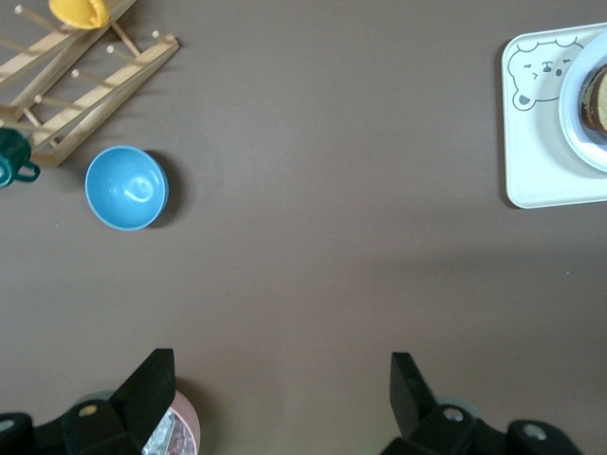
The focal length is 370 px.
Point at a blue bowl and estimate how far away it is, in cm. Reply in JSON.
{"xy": [125, 184], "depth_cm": 62.0}
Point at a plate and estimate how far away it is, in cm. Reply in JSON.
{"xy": [586, 142], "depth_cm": 56.0}
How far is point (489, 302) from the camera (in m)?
0.623
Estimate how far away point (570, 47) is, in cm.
56.0
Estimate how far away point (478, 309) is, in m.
0.626
